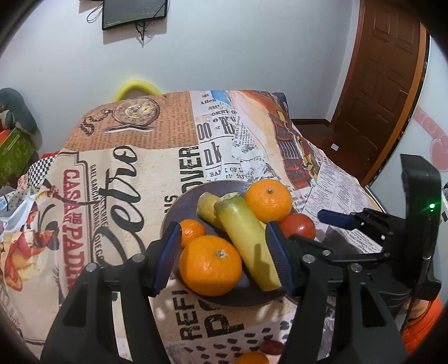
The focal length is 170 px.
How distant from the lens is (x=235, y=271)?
14.8 centimetres

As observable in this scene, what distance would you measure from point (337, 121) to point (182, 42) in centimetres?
186.8

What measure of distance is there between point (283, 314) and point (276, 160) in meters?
0.27

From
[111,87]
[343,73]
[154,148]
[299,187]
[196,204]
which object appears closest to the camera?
[196,204]

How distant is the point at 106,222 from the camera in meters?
0.20

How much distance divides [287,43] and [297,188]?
1.41 m

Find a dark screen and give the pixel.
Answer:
(134, 12)

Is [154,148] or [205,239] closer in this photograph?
[205,239]

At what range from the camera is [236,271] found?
149 mm

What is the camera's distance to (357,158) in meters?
1.48

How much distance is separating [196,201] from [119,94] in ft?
3.54

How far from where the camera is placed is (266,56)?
1.07 metres

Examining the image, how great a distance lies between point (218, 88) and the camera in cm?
117.2

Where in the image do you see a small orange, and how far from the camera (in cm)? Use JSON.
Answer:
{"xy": [193, 230], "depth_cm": 18.6}

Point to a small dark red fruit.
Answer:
(271, 347)

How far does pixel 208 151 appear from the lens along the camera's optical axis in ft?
1.12

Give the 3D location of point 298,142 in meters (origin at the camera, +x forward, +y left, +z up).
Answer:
(0.391, -0.183, 0.092)

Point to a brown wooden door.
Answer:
(384, 93)

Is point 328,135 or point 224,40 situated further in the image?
point 328,135

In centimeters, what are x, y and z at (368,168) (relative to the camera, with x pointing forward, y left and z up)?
(138.0, -156.9, 12.7)

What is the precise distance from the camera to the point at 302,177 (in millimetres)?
311
